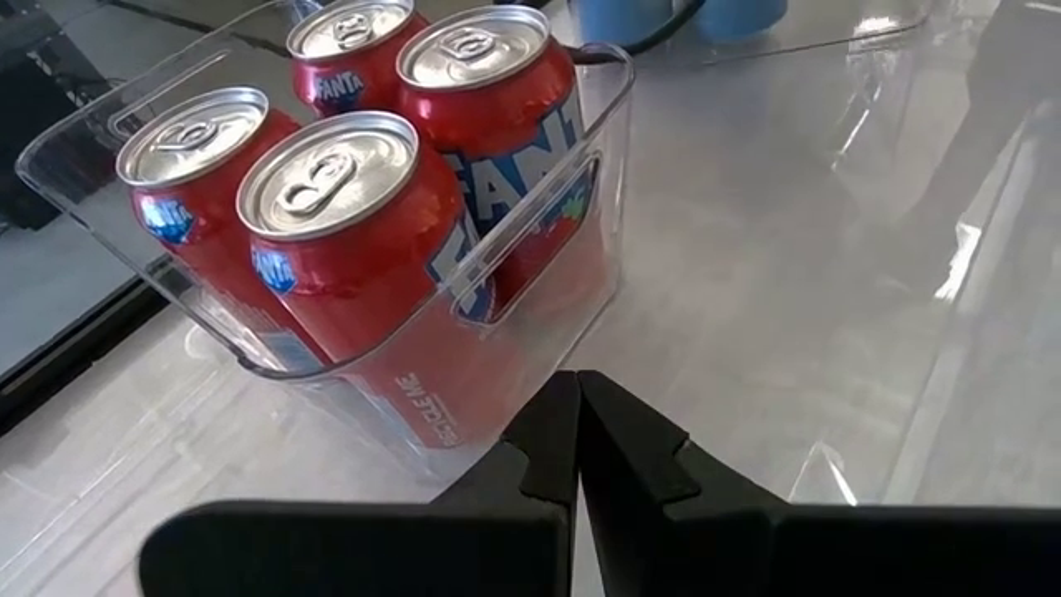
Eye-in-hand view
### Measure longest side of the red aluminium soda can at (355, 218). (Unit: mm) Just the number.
119

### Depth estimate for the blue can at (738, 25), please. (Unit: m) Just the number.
0.362

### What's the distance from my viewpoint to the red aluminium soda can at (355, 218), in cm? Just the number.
13.5

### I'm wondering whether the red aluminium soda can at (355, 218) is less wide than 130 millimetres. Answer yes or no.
Yes

